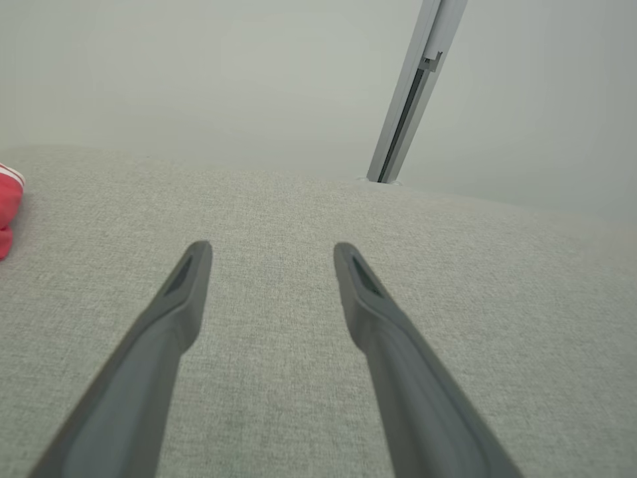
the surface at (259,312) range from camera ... 0.20m
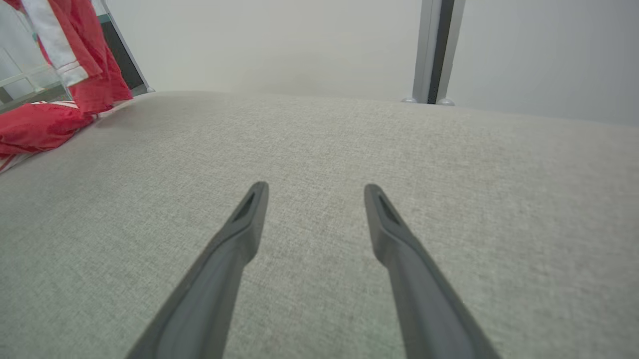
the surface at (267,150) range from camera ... 0.23m
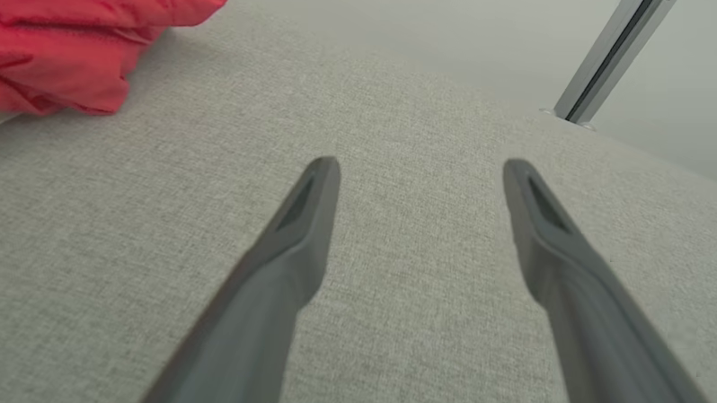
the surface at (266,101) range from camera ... 0.29m
